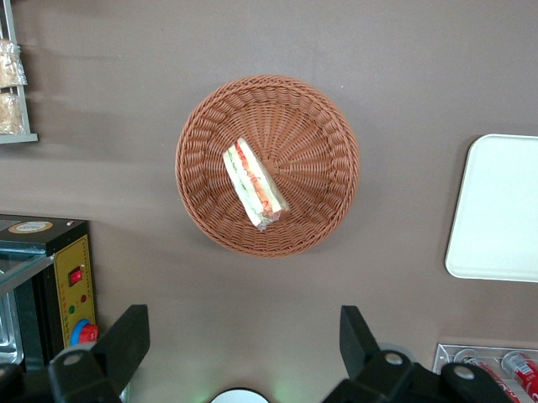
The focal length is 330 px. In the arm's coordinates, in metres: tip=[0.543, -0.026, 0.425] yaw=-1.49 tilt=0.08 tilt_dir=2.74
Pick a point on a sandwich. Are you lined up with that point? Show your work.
Sandwich: at (255, 185)
Going straight down, the gripper lands at: (269, 189)
Offset right in the picture ≈ -0.022 m
Offset up in the picture ≈ 0.005 m
Picture right, in the arm's axes = (cos(yaw), sin(yaw)) = (cos(-1.49), sin(-1.49)) = (0.081, -0.997)
Picture up, in the arm's axes = (-sin(yaw), cos(yaw)) = (0.997, 0.081)
Move = offset right * picture right + offset up * picture up = -0.022 * (0.081, -0.997) + 0.005 * (0.997, 0.081) = (0.003, 0.022) m
New position = tip + move = (0.543, -0.026) + (0.003, 0.022) = (0.546, -0.004) m
Distance to move = sqrt(0.003^2 + 0.022^2) = 0.022 m
Lined up (within 0.02 m)? 0.022 >= 0.02, so no
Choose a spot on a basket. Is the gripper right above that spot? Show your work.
Basket: at (319, 142)
Going straight down, the gripper lands at: (269, 189)
Offset right in the picture ≈ 0.081 m
Offset up in the picture ≈ 0.063 m
Picture right, in the arm's axes = (cos(yaw), sin(yaw)) = (cos(-1.49), sin(-1.49)) = (0.081, -0.997)
Picture up, in the arm's axes = (-sin(yaw), cos(yaw)) = (0.997, 0.081)
Move = offset right * picture right + offset up * picture up = 0.081 * (0.081, -0.997) + 0.063 * (0.997, 0.081) = (0.069, -0.076) m
New position = tip + move = (0.543, -0.026) + (0.069, -0.076) = (0.612, -0.102) m
Distance to move = sqrt(0.069^2 + (-0.076)^2) = 0.103 m
Lined up (within 0.02 m)? 0.103 >= 0.02, so no
